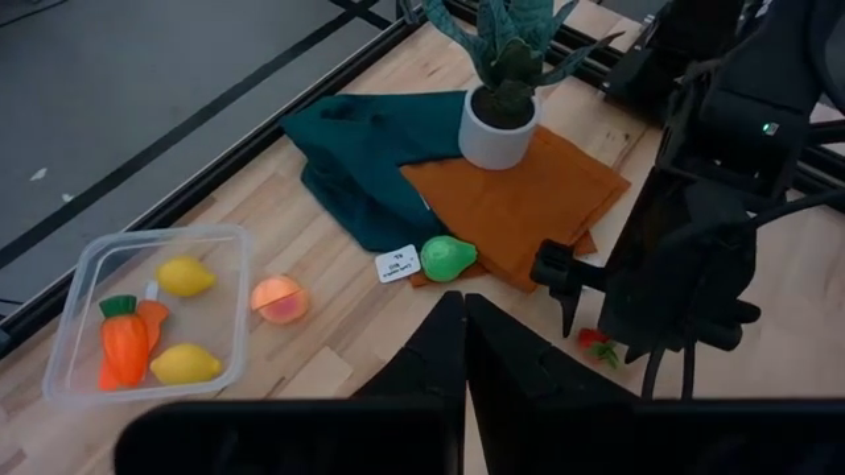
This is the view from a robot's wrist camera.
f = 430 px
> Width of the pink-orange peach at (281,300) please.
0.055m
> For the pink-orange peach at (281,300) and the dark green cloth at (357,151), whose distance to the camera is larger?
the dark green cloth
> Pick the farther one: the orange carrot at (126,345) or the orange cloth at (520,198).
the orange cloth
> I want to know how far the small white tag at (398,264) is from the camera.
0.502m
